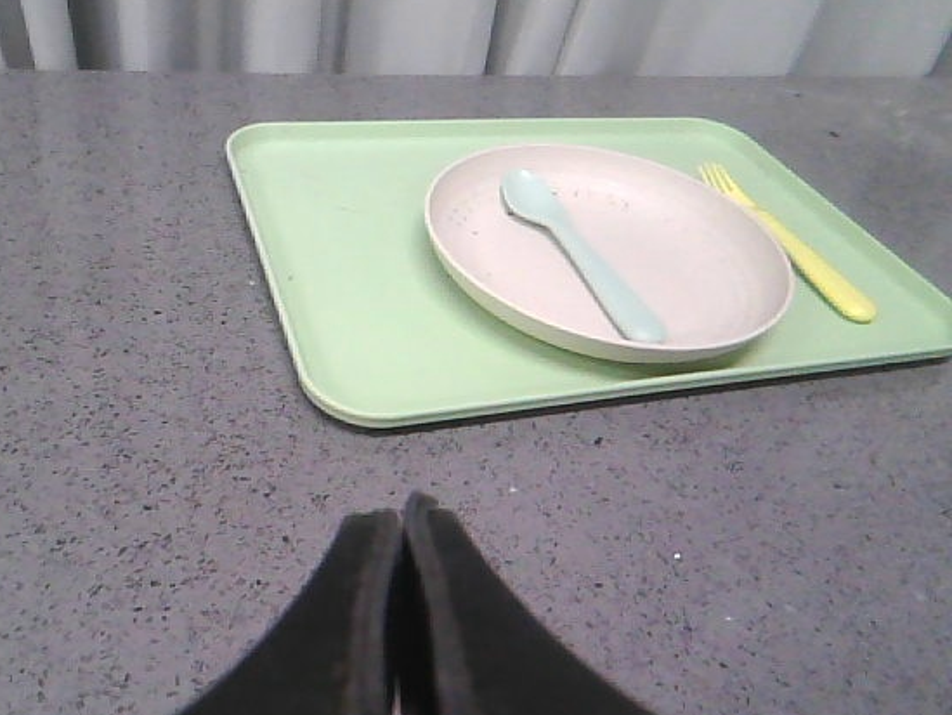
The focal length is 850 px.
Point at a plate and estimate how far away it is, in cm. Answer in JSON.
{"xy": [696, 255], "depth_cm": 49.5}
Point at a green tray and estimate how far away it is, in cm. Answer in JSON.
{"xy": [391, 347], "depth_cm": 40.6}
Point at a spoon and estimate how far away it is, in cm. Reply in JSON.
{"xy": [526, 195], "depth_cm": 50.6}
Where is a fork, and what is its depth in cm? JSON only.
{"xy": [850, 302], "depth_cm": 47.6}
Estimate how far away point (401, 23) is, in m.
0.65
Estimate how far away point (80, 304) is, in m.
0.40
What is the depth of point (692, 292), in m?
0.47
